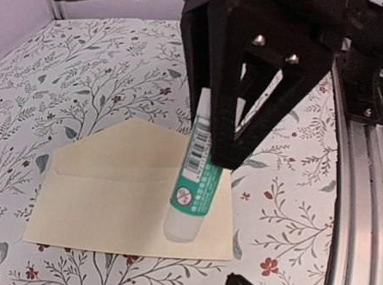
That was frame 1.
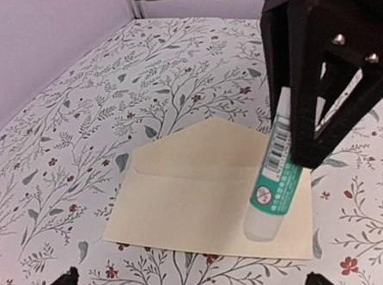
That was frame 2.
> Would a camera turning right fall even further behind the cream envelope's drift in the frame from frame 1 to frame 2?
no
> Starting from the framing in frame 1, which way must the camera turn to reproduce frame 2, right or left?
left
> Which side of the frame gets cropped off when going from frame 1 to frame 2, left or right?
right
